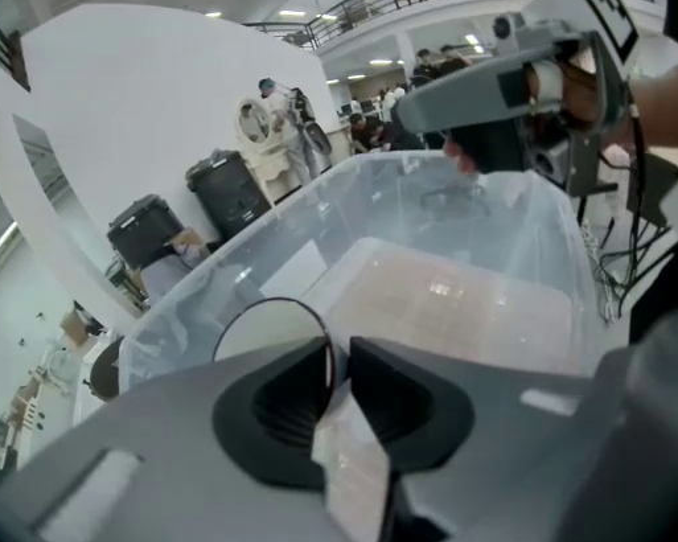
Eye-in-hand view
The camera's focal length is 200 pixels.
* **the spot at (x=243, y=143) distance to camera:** 207.7 cm
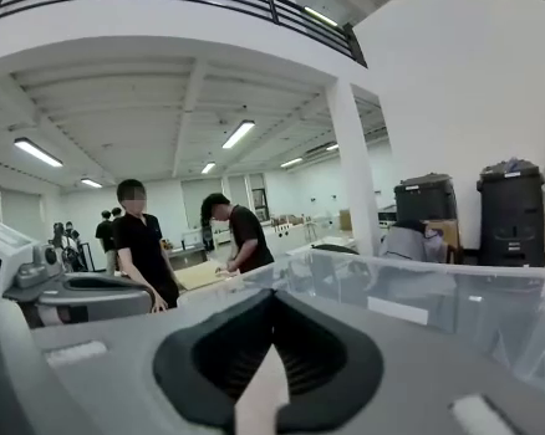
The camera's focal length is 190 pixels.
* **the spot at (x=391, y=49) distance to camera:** 173.7 cm
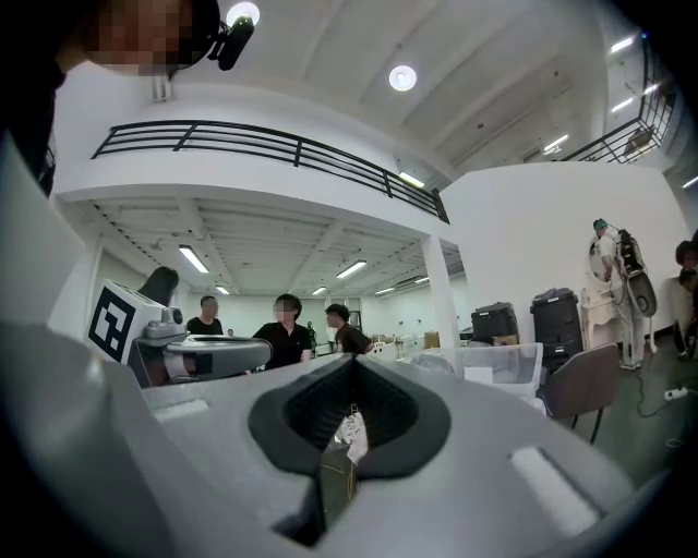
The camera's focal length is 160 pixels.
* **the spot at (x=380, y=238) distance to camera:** 294.9 cm
